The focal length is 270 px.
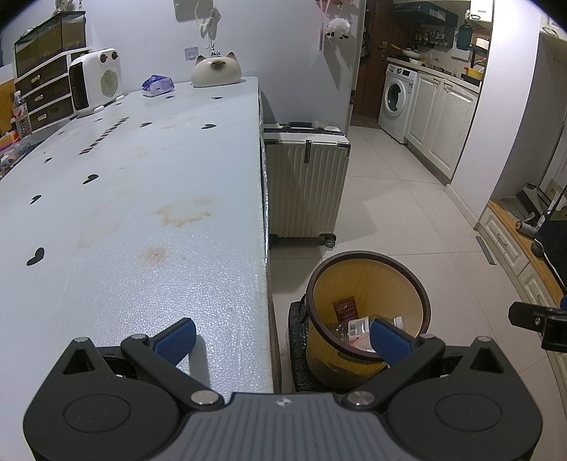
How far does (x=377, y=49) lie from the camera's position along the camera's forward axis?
2.233 m

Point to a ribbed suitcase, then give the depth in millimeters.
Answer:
(305, 184), 1037 millimeters

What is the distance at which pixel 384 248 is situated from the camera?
130.4 cm

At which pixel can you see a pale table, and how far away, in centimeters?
(142, 213), 24.1 centimeters

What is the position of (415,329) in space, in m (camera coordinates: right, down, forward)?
(0.259, 0.136, 0.460)

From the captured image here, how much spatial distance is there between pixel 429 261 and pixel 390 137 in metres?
1.861

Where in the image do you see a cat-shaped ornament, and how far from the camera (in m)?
[217,70], 0.690 m

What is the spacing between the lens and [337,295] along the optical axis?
2.063ft

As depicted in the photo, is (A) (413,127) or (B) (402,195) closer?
(B) (402,195)

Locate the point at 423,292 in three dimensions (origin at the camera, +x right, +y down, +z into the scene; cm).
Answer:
(28.4, 6.7, 48.2)

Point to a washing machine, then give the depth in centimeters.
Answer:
(396, 101), 227.5 centimeters

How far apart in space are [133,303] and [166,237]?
71mm

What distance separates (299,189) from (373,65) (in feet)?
8.520

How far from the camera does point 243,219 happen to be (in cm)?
23.6

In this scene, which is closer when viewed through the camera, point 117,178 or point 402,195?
point 117,178

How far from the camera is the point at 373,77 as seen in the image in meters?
2.484

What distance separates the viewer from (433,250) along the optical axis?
4.314ft

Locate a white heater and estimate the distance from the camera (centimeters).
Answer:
(96, 82), 57.7 centimeters

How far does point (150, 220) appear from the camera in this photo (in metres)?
0.233

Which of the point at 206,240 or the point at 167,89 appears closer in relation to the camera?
the point at 206,240

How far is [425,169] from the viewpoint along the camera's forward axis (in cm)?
202.3

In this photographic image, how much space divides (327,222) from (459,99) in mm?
1530
